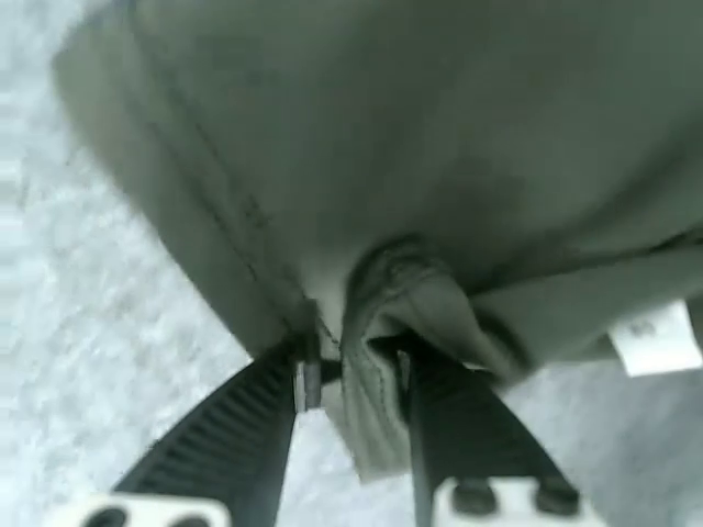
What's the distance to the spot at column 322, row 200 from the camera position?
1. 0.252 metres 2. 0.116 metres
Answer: 2. 0.116 metres
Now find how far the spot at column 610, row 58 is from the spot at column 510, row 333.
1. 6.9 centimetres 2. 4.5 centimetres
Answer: 1. 6.9 centimetres
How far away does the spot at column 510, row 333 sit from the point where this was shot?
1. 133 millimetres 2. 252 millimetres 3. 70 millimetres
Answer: 1. 133 millimetres
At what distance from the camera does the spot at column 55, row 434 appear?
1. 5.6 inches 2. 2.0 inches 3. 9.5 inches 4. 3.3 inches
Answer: 1. 5.6 inches
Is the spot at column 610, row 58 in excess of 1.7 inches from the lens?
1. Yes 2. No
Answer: 1. Yes
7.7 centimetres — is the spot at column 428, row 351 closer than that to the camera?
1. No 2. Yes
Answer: 1. No
